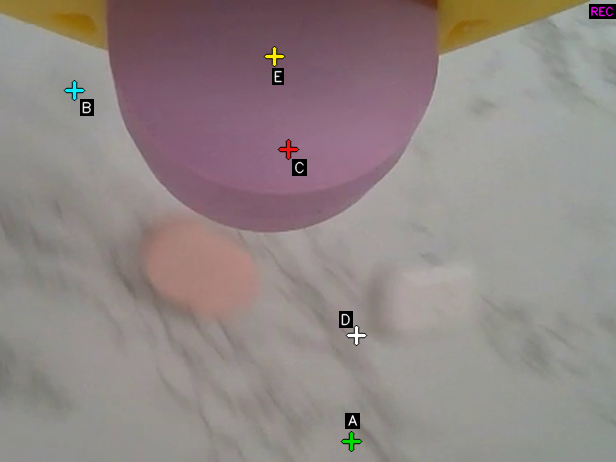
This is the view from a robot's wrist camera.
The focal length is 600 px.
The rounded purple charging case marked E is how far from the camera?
2.7 inches.

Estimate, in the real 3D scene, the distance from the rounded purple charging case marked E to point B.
8.6 inches.

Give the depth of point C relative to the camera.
2.7 inches.

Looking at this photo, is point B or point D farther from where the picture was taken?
Point D.

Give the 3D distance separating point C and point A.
13.8 inches.

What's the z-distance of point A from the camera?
15.2 inches.

